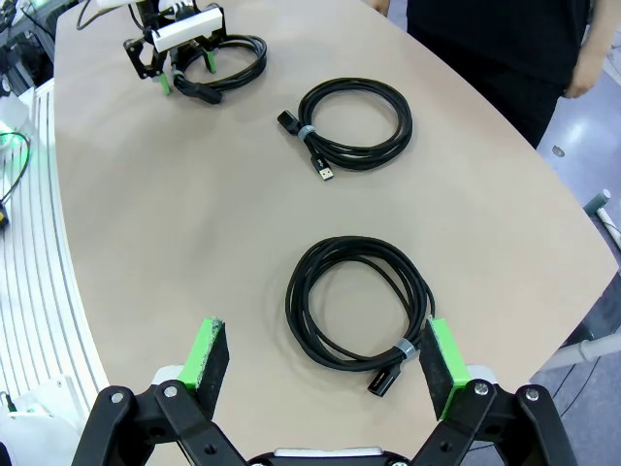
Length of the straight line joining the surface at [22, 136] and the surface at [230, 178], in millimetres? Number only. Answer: 685
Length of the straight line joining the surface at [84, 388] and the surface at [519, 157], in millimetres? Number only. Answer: 708
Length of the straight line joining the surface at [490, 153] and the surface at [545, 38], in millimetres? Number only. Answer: 242
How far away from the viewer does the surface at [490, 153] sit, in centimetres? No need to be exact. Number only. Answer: 40
